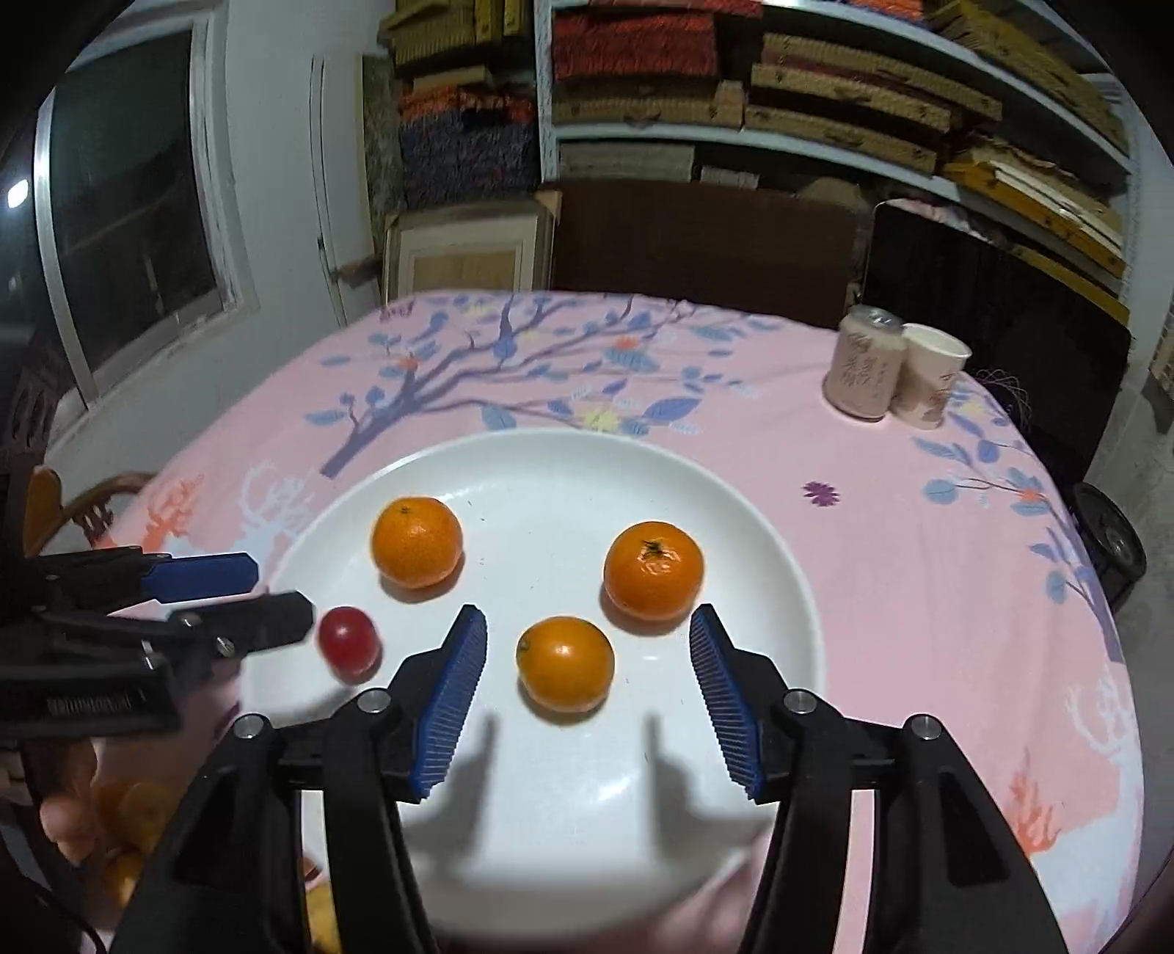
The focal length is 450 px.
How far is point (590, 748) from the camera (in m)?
0.163
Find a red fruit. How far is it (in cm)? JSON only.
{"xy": [348, 641], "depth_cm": 17.1}
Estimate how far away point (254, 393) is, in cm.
40.5
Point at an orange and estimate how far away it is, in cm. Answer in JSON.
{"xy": [417, 541], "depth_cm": 19.9}
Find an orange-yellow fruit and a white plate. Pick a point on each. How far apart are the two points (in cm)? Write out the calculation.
Orange-yellow fruit: pixel (564, 657), depth ~ 15.6 cm
White plate: pixel (552, 829), depth ~ 13.6 cm
Gap across the image ~ 6.7 cm
Depth gap = 15.6 - 13.6 = 2.0 cm
Distance = sqrt(gap across the image**2 + depth gap**2) = sqrt(6.7**2 + 2.0**2) = 7.0 cm
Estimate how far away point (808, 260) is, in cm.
97.6
